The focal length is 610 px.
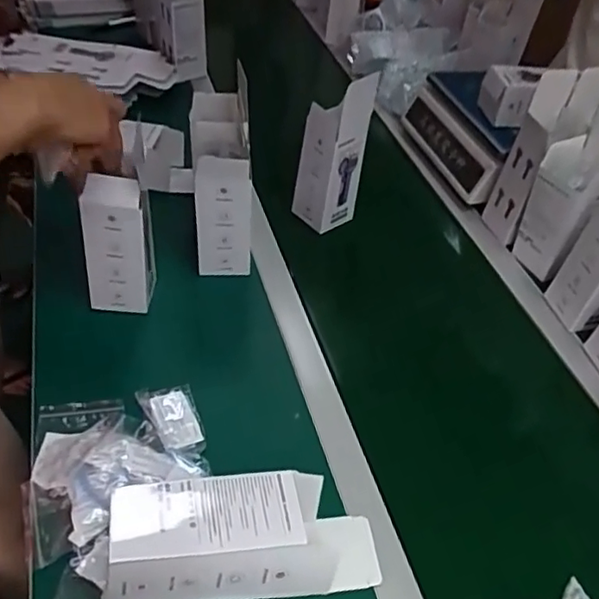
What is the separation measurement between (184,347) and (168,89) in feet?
1.757

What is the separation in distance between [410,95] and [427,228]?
250 millimetres

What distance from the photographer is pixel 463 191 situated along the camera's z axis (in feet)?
3.252

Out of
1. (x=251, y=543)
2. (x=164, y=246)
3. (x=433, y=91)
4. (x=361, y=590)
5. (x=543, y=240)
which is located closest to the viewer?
(x=251, y=543)

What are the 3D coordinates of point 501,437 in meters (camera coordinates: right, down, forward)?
(0.338, 0.230, 1.012)

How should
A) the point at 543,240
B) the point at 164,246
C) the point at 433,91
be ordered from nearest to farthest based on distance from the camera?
1. the point at 543,240
2. the point at 164,246
3. the point at 433,91

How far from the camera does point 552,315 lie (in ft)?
2.851

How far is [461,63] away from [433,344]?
0.563 meters

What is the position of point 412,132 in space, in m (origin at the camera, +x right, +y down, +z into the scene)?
(0.215, -0.316, 1.148)

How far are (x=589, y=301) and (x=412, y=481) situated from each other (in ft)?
1.579

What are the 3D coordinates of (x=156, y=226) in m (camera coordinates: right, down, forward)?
(-0.225, -0.115, 0.955)

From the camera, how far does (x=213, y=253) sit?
806 mm

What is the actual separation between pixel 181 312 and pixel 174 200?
18.9 centimetres

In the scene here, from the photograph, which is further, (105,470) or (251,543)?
(105,470)

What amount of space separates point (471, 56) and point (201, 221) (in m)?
0.730

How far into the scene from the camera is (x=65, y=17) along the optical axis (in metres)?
1.318

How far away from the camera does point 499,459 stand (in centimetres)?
101.1

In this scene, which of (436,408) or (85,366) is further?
(436,408)

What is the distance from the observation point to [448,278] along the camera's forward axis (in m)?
1.131

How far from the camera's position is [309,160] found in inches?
34.14

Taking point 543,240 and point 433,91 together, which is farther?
point 433,91

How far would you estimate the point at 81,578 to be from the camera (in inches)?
21.21

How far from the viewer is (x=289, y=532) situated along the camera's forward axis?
51.6cm
